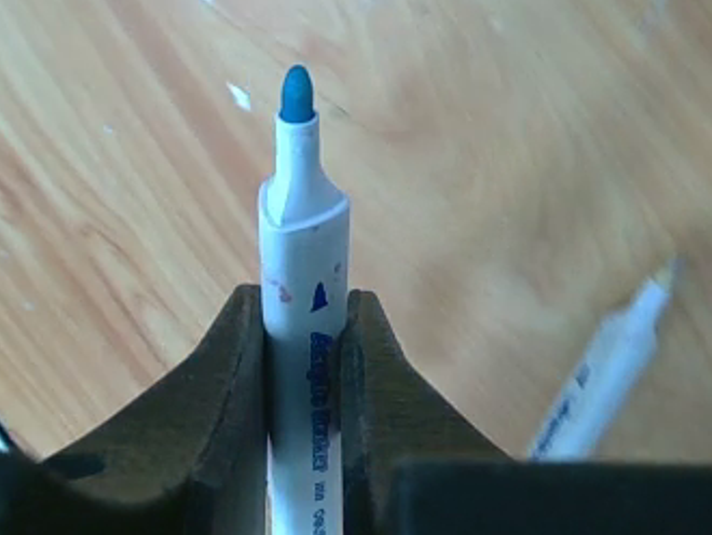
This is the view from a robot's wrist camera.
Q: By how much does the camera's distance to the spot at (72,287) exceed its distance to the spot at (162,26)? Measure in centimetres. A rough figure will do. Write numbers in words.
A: Four centimetres
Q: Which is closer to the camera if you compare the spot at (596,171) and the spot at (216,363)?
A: The spot at (216,363)
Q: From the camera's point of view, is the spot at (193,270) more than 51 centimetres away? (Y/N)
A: N
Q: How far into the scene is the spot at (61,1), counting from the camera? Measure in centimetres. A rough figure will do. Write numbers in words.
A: Twenty-one centimetres
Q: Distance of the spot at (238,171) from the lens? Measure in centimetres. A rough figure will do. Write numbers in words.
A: Twenty-one centimetres
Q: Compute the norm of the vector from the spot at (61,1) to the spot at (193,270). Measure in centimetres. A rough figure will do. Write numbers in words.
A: Eight centimetres
